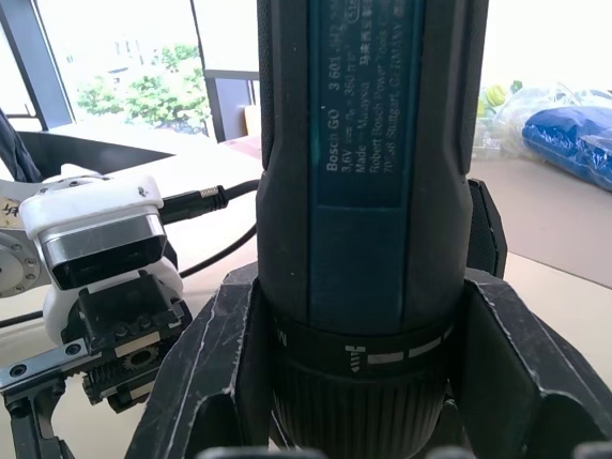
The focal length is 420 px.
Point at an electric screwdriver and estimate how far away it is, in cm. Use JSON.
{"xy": [371, 57], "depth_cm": 5.9}
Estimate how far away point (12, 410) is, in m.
0.142
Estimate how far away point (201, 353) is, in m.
0.062
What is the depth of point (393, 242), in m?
0.064
